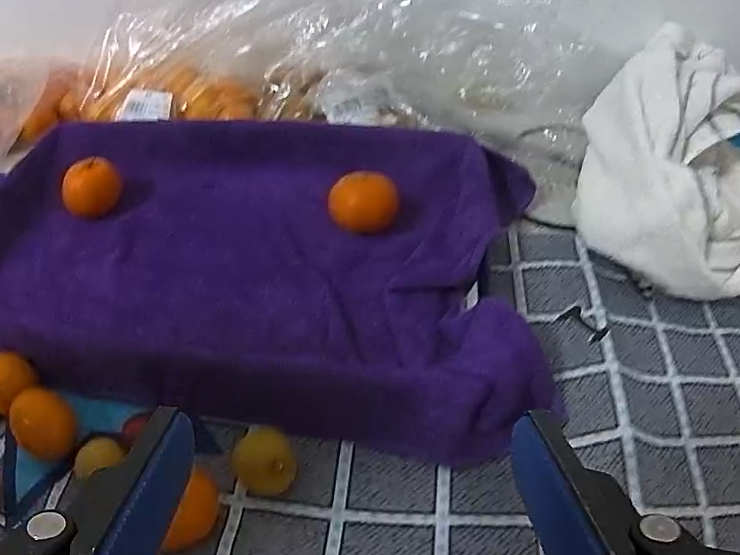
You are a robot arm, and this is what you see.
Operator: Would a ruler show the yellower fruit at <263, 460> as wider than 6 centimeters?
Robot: no
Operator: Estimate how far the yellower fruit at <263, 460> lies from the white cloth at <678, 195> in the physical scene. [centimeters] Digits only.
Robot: 25.3
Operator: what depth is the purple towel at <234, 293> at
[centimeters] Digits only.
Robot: 29.7
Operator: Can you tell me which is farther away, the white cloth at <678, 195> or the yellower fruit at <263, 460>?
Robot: white cloth
